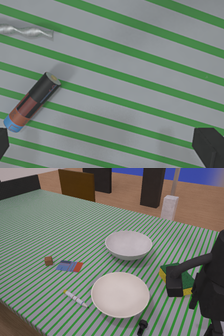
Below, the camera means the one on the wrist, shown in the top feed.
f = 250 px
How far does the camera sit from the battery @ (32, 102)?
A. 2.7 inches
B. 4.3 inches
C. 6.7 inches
C.
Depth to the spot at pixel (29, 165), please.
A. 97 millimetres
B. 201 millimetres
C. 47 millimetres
B.
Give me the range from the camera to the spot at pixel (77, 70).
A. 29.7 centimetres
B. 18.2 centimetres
B.
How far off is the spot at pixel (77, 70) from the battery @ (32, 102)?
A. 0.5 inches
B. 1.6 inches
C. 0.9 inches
B.
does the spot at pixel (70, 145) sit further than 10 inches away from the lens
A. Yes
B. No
B.
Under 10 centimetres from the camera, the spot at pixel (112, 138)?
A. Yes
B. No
B.
